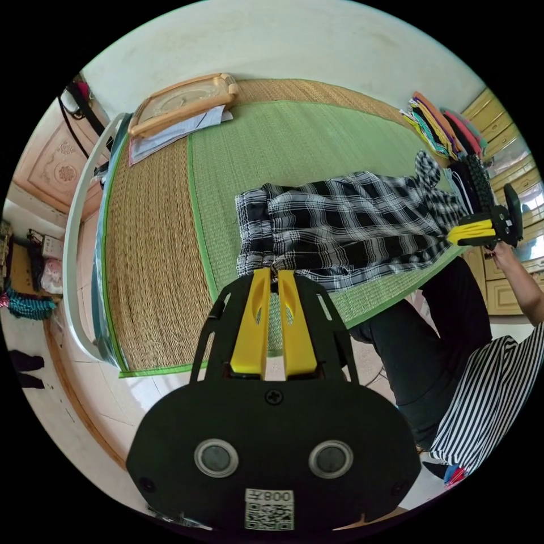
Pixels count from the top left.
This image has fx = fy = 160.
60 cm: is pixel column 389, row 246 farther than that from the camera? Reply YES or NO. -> NO
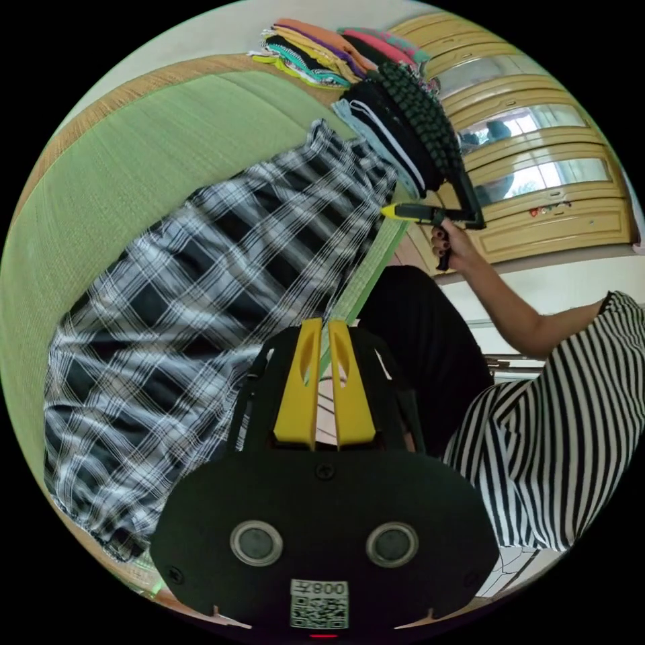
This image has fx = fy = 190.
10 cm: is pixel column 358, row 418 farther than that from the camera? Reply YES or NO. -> NO
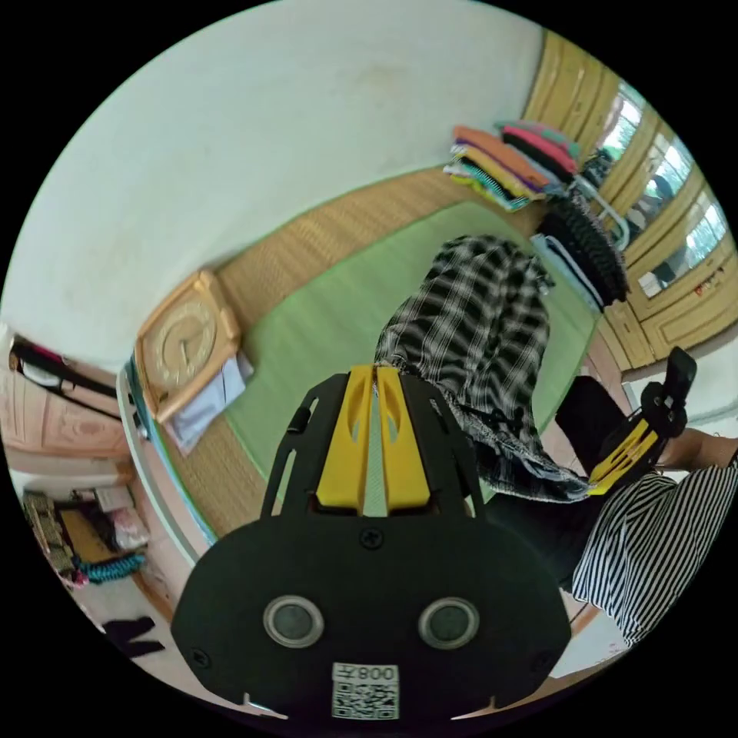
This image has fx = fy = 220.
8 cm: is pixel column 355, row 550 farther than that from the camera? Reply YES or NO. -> NO
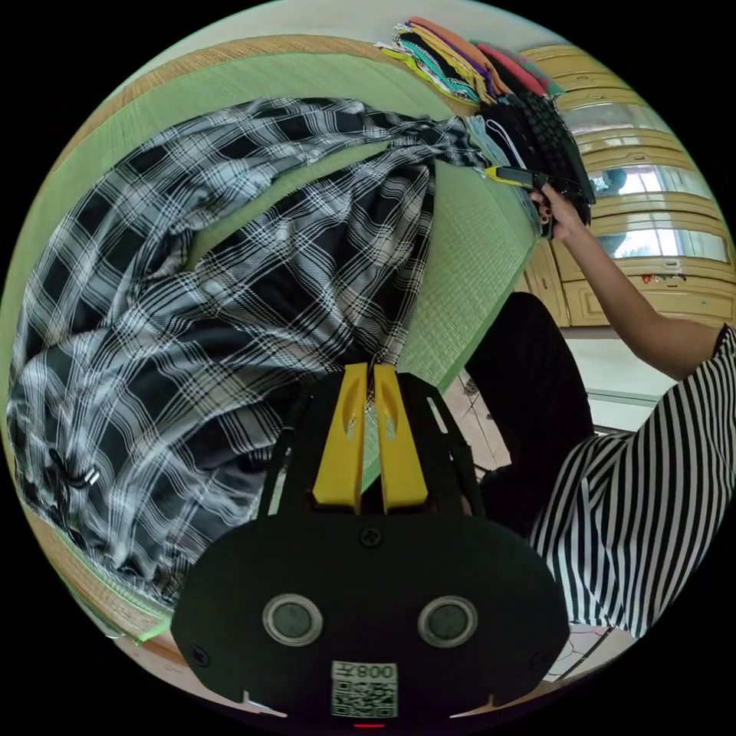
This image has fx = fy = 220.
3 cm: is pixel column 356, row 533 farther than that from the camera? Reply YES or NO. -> YES
